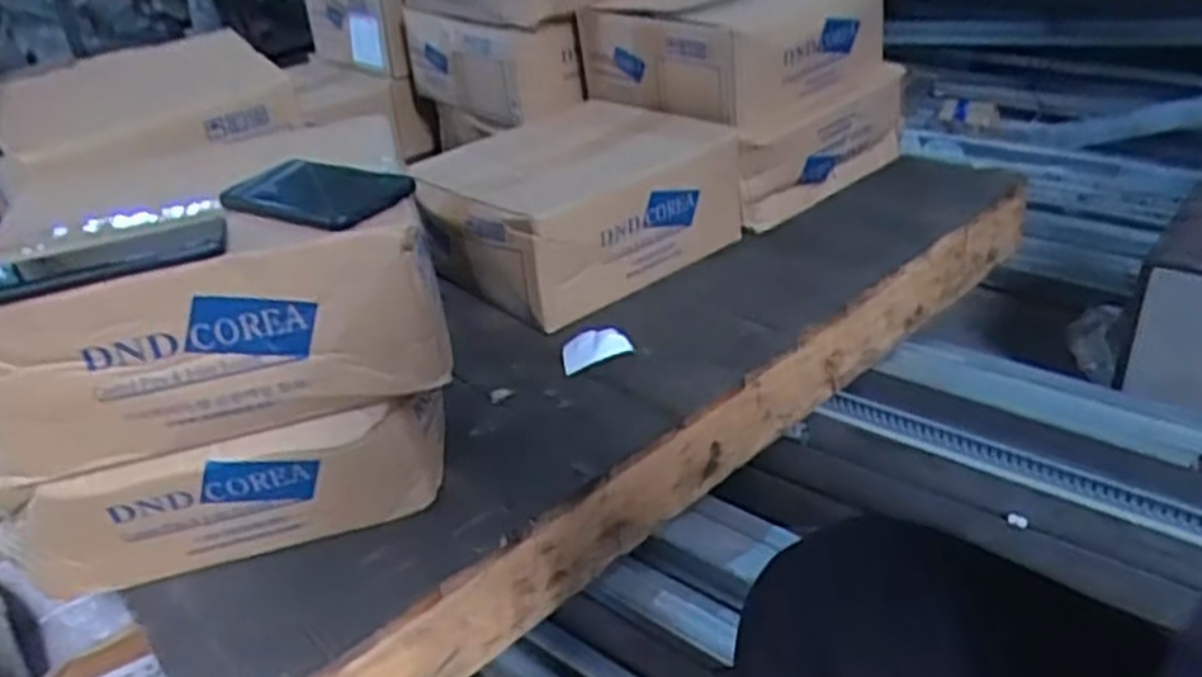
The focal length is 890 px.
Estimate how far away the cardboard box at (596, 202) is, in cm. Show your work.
Endpoints: (433, 263), (738, 155)
Physical size: about 40.7 cm
Size in pixels = sqrt((738 - 433)^2 + (263 - 155)^2) = 324 px
Depth = focal length * physical size / size in pixels = 890 * 40.7 / 324 = 111.8 cm
